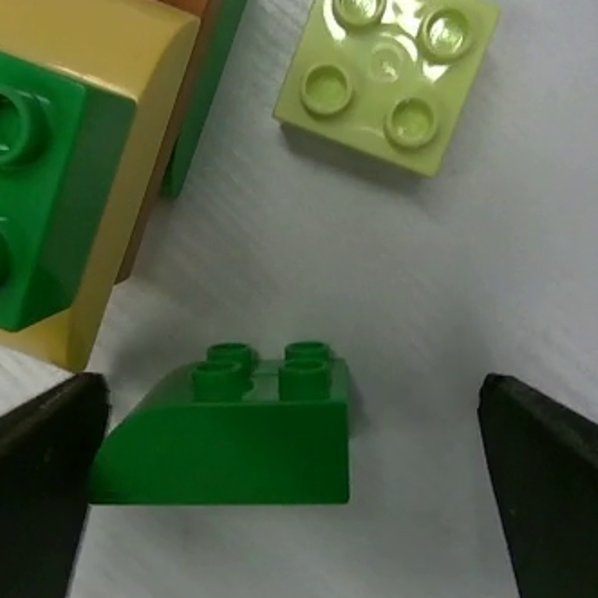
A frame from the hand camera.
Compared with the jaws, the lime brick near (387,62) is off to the right.
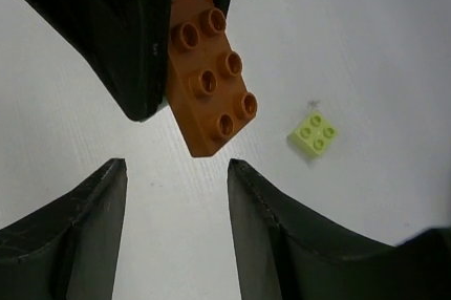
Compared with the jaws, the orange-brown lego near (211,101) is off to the right.
